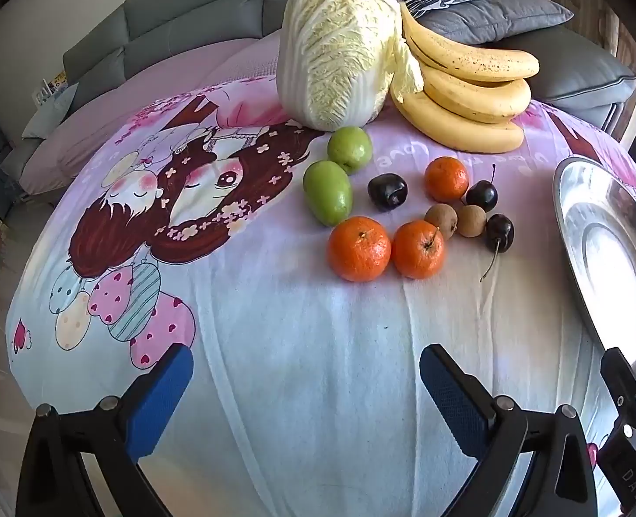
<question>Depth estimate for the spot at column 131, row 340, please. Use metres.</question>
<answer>0.208 metres</answer>
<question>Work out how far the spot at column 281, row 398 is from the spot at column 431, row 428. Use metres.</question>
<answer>0.110 metres</answer>
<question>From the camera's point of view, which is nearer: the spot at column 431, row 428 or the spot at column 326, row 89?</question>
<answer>The spot at column 431, row 428</answer>
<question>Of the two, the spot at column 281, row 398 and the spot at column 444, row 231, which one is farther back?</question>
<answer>The spot at column 444, row 231</answer>
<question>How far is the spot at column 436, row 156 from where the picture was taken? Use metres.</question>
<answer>0.273 metres</answer>
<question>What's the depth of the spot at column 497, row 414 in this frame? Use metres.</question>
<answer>0.058 metres</answer>
